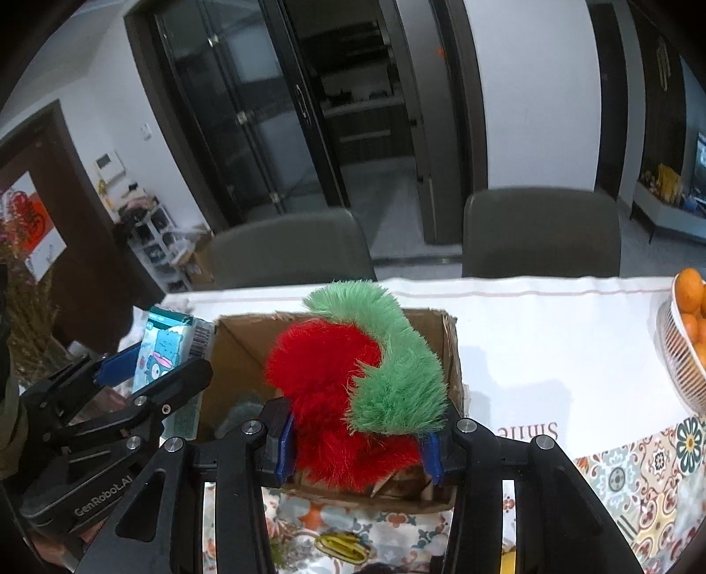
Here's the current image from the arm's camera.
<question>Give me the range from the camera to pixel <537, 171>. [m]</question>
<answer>0.903m</answer>
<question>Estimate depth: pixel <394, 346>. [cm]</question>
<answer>8.1cm</answer>
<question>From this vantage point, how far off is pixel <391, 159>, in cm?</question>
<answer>278.7cm</answer>
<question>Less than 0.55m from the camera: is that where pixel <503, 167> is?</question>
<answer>No</answer>
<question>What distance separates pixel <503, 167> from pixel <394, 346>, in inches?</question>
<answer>48.0in</answer>
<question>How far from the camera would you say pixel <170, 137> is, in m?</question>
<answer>1.018m</answer>
